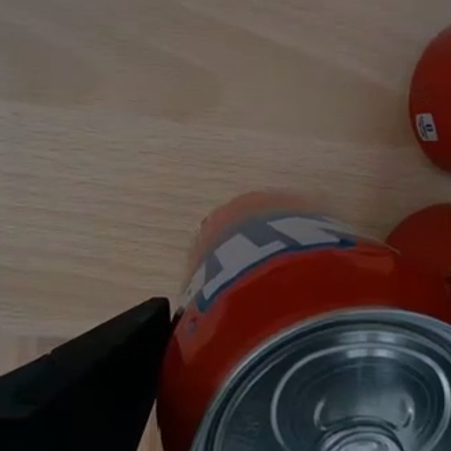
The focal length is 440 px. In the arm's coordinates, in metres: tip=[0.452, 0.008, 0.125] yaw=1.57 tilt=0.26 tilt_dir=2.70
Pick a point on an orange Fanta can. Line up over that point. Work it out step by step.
Orange Fanta can: at (283, 290)
Spot straight below the gripper: (313, 321)
Offset right in the picture: about -0.012 m
Offset up in the picture: about 0.015 m
Picture right, in the arm's axes = (cos(yaw), sin(yaw)) = (cos(1.57), sin(1.57)) = (0.001, 1.000)
Picture up, in the arm's axes = (-sin(yaw), cos(yaw)) = (-1.000, 0.001)
Move = offset right * picture right + offset up * picture up = -0.012 * (0.001, 1.000) + 0.015 * (-1.000, 0.001) = (-0.015, -0.012) m
Goal = tip + move = (0.452, 0.008) + (-0.015, -0.012) = (0.437, -0.004) m
Length of the move = sqrt((-0.015)^2 + (-0.012)^2) = 0.019 m
Lined up before the move (within 0.02 m)? 0.019 < 0.02, so yes
